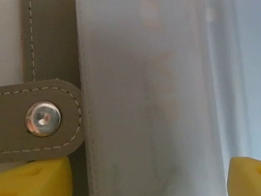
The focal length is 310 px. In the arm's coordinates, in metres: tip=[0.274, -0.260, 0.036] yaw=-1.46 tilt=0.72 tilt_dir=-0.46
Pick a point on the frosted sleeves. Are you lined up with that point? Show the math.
Frosted sleeves: at (147, 104)
Going straight down, the gripper lands at: (132, 162)
Offset right in the picture ≈ 0.006 m
Offset up in the picture ≈ 0.019 m
Picture right, in the arm's axes = (cos(yaw), sin(yaw)) = (cos(-1.46), sin(-1.46)) = (0.111, -0.994)
Picture up, in the arm's axes = (-sin(yaw), cos(yaw)) = (0.994, 0.111)
Move = offset right × picture right + offset up × picture up = 0.006 × (0.111, -0.994) + 0.019 × (0.994, 0.111) = (0.020, -0.004) m
New position = tip + move = (0.274, -0.260) + (0.020, -0.004) = (0.294, -0.264) m
Distance to move = √(0.020² + (-0.004)²) = 0.02040 m
Lined up (within 0.02 m)? 0.02040 ≥ 0.02, so no
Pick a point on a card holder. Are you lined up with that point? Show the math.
Card holder: at (49, 32)
Going straight down, the gripper lands at: (132, 162)
Offset right in the picture ≈ -0.028 m
Offset up in the picture ≈ 0.044 m
Picture right, in the arm's axes = (cos(yaw), sin(yaw)) = (cos(-1.46), sin(-1.46)) = (0.111, -0.994)
Picture up, in the arm's axes = (-sin(yaw), cos(yaw)) = (0.994, 0.111)
Move = offset right × picture right + offset up × picture up = -0.028 × (0.111, -0.994) + 0.044 × (0.994, 0.111) = (0.041, 0.033) m
New position = tip + move = (0.274, -0.260) + (0.041, 0.033) = (0.315, -0.227) m
Distance to move = √(0.041² + 0.033²) = 0.053 m
Lined up (within 0.02 m)? 0.053 ≥ 0.02, so no
